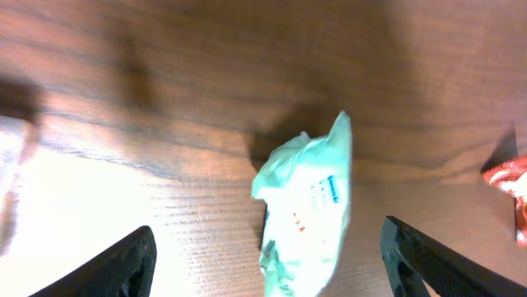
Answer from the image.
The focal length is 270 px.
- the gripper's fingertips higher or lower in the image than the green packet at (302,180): lower
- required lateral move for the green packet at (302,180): right
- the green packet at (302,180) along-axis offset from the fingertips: 0.058 meters
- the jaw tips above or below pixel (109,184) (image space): below
